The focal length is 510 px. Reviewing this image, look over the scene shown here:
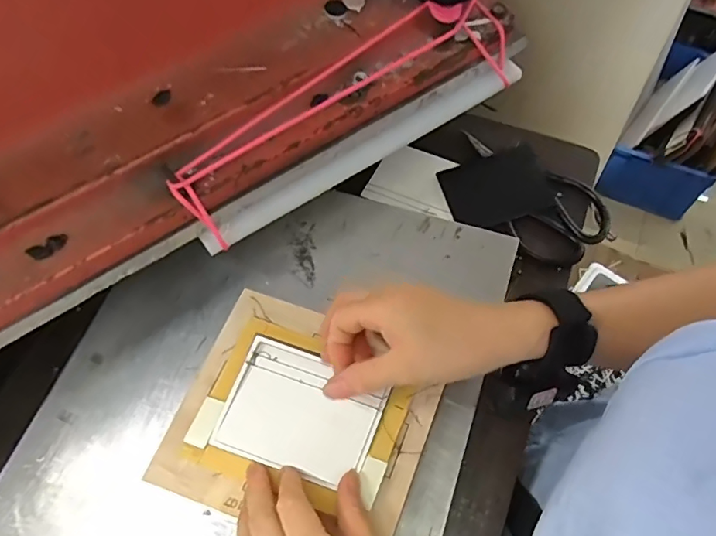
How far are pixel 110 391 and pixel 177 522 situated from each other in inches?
4.68

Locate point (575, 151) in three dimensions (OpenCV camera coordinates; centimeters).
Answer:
(23.0, -12.1, 52.1)

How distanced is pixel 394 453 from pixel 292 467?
2.79 inches

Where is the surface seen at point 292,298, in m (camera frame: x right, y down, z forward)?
(-0.052, 0.027, 0.437)

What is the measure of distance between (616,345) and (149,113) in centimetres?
36.8

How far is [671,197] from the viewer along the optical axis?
5.152 ft

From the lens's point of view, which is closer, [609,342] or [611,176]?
[609,342]

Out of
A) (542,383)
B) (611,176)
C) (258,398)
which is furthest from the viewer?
(611,176)

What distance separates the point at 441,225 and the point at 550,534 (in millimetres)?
274

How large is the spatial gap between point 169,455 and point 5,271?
0.158 metres

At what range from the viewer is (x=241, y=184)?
15.43 inches

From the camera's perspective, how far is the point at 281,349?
0.381 metres

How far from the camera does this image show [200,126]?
0.382 meters

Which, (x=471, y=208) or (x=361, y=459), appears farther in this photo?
(x=471, y=208)

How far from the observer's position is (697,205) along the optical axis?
1.635 metres

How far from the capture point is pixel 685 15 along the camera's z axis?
1631 millimetres

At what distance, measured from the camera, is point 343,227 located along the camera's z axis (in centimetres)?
46.4

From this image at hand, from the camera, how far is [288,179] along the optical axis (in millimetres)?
416

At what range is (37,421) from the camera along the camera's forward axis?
40.9 centimetres

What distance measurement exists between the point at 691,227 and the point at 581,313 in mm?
1662

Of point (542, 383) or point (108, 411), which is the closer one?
point (542, 383)

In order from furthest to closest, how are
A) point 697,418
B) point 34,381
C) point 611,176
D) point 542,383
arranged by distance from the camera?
point 611,176 > point 34,381 > point 542,383 > point 697,418

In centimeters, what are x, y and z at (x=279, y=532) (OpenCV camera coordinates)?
(-4.5, 15.5, 28.8)
